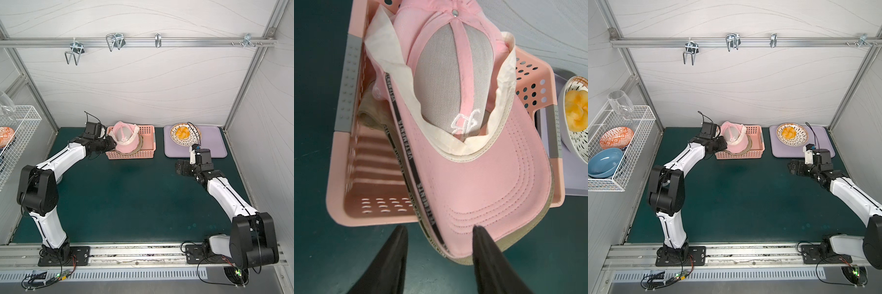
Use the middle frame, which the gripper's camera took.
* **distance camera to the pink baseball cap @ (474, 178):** 0.169 m.
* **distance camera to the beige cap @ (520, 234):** 0.170 m.
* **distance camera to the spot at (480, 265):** 0.082 m.
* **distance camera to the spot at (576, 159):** 0.417 m.
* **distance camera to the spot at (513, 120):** 0.196 m.
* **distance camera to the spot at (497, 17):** 0.295 m.
